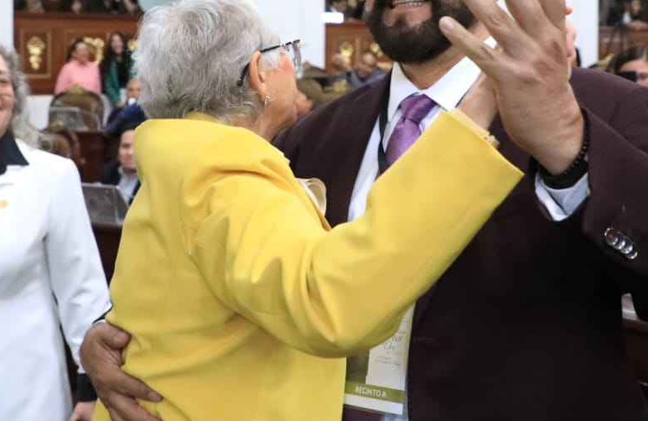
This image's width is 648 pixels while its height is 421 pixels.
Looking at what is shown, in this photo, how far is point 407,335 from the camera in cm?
141

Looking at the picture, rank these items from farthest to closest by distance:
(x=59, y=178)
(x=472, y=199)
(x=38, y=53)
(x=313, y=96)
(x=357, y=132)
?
1. (x=38, y=53)
2. (x=313, y=96)
3. (x=59, y=178)
4. (x=357, y=132)
5. (x=472, y=199)

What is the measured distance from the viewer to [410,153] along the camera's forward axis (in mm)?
1055

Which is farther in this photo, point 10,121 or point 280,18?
point 280,18

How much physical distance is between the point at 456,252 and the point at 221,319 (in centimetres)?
38

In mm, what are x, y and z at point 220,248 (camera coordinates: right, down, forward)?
(-129, 47, 1190)

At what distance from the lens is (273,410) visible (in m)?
1.29

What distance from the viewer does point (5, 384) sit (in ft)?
7.51

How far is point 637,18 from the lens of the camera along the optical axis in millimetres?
13892

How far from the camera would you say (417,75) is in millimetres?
1602

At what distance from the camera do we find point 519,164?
136 centimetres

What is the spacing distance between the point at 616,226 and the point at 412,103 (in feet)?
1.68

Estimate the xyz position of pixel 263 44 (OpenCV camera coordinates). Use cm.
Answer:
(-9, -25, 144)

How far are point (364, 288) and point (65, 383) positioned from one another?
156 centimetres

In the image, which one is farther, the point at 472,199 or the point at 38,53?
the point at 38,53

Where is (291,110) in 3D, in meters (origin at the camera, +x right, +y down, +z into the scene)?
(-0.05, -0.16, 1.50)

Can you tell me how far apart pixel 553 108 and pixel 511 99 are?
63 mm

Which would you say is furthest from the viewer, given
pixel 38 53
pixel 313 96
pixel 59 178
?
pixel 38 53

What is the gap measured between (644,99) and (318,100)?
4043 mm

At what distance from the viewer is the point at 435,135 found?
105 centimetres

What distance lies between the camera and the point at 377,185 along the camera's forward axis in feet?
3.54

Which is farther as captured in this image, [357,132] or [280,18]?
[280,18]

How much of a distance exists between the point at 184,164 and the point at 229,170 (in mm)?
69
